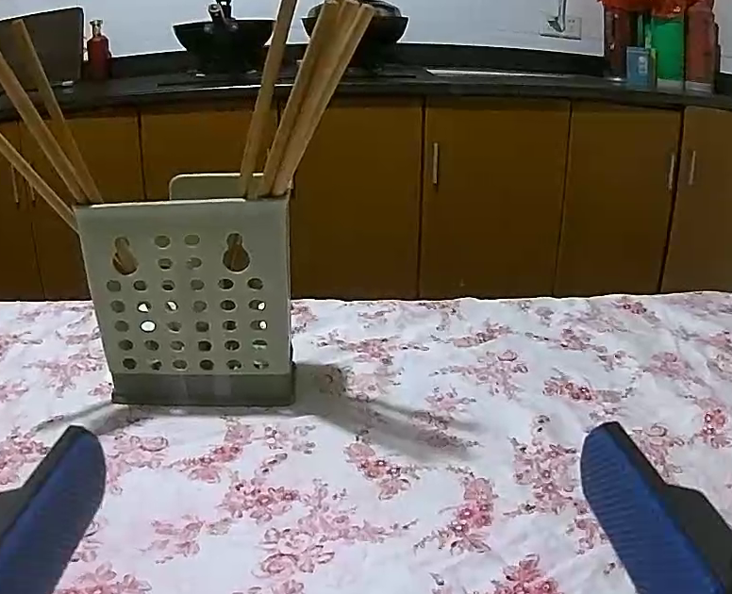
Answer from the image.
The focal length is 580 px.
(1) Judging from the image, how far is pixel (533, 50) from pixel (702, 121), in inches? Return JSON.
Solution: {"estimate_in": 28}
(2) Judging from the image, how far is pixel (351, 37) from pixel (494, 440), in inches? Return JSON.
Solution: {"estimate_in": 10}
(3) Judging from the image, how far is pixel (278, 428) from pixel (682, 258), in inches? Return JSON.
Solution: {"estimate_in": 67}
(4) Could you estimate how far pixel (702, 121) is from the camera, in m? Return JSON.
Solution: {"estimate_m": 1.49}
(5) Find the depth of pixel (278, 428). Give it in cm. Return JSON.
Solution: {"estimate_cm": 36}
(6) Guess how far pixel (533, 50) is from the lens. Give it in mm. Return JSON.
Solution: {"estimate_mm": 1929}
